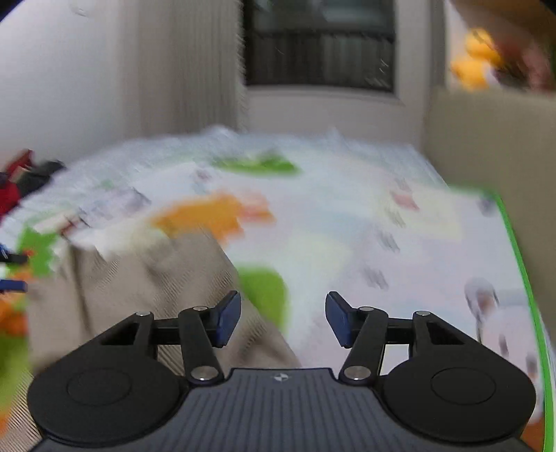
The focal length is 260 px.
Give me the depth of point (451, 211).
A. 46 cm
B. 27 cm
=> A
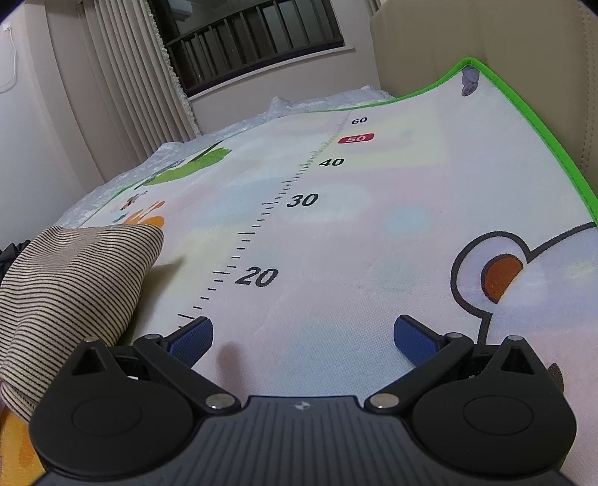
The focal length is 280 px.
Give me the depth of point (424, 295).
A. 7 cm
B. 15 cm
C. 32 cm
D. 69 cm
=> B
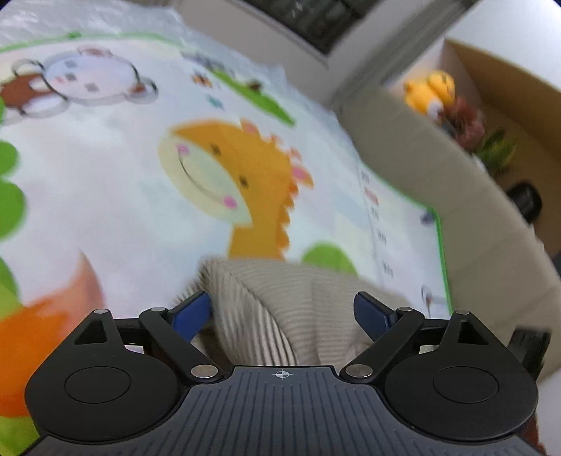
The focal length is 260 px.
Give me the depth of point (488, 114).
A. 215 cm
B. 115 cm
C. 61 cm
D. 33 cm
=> B
